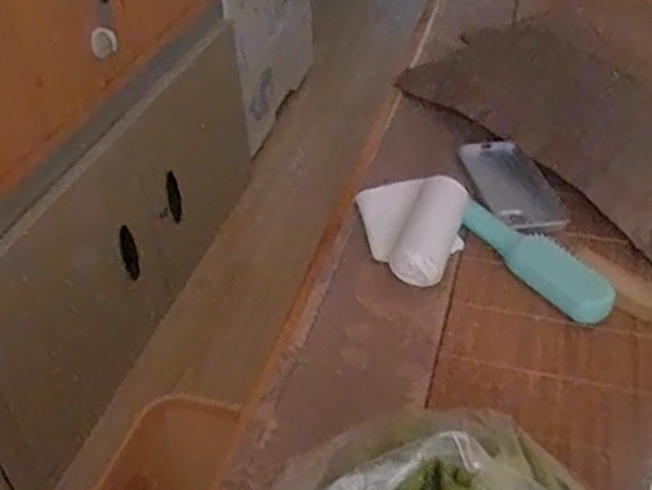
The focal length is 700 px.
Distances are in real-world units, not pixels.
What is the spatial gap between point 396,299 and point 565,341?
14.2cm

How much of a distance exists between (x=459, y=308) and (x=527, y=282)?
62 mm

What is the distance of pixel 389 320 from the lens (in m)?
0.585

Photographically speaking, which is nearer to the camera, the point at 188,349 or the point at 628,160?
the point at 628,160

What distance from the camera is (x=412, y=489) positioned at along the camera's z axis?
404 millimetres

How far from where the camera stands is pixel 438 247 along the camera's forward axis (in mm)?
602

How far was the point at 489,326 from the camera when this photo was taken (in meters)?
0.583

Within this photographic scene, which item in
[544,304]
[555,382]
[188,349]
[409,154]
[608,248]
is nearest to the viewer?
[555,382]

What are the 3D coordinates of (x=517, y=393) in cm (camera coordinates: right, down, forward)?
(14.5, 11.3, 53.0)

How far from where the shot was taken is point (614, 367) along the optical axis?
54.7 cm

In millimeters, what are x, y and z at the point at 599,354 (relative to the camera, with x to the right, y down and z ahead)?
(218, 87, 555)

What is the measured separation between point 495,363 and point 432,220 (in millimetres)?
135

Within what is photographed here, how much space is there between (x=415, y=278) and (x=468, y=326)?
61mm

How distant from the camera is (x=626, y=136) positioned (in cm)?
70.7

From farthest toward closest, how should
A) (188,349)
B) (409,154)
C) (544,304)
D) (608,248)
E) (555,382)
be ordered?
(188,349)
(409,154)
(608,248)
(544,304)
(555,382)

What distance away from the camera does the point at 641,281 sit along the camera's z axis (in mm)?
617

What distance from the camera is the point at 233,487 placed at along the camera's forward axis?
18.40 inches

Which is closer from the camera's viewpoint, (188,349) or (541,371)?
(541,371)

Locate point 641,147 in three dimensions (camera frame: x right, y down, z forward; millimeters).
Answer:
(315, -98, 696)

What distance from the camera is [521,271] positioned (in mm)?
597

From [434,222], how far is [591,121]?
253mm

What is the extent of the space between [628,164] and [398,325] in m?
0.306

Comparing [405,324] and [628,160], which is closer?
[405,324]
